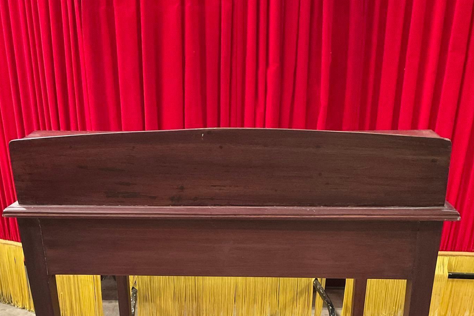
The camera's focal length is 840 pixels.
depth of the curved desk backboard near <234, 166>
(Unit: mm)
1683 millimetres
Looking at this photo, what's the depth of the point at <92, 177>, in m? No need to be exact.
1.72 metres
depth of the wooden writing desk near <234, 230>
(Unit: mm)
1750 millimetres
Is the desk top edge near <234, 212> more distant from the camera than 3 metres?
no
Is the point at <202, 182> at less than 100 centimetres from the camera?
no
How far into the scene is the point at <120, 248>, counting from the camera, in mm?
1788 millimetres
